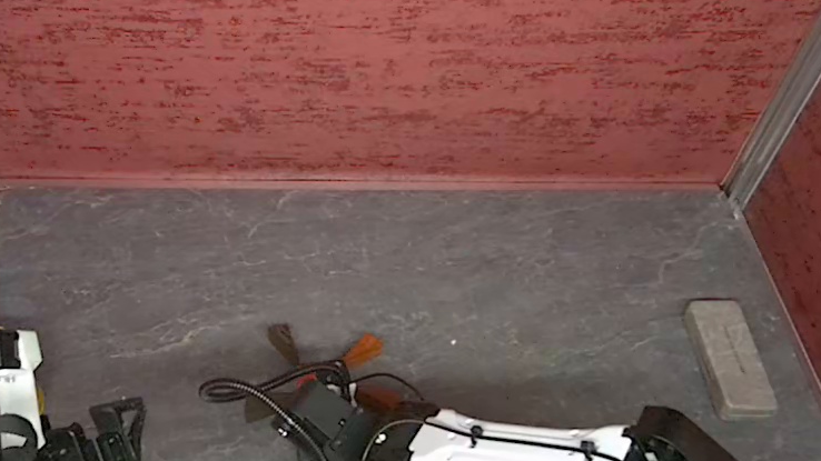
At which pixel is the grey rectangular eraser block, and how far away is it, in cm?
(719, 327), 103.7 cm
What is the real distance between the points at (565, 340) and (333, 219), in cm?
37.2
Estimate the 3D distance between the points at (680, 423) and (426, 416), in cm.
20.2
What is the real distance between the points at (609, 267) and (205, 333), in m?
0.575
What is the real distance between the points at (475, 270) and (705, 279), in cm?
32.3
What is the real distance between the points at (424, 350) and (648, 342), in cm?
29.6
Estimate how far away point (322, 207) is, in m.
1.214
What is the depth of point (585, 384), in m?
1.020
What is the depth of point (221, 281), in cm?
112.3
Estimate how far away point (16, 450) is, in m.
0.596
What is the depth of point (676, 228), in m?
1.194
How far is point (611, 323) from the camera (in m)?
1.090
